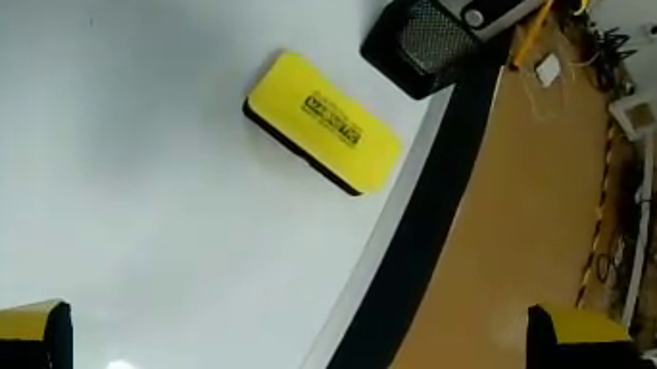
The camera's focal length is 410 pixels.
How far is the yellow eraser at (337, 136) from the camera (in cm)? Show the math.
True size: about 10.9 cm
Edge pixels: (264, 77), (387, 176)
Size in pixels = sqrt((387 - 264)^2 + (176 - 77)^2) = 158 px
Distance = focal length * true size / size in pixels = 410 * 10.9 / 158 = 28.3 cm
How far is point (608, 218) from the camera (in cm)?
168.4
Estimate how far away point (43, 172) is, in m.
0.22
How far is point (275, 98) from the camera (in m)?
0.27
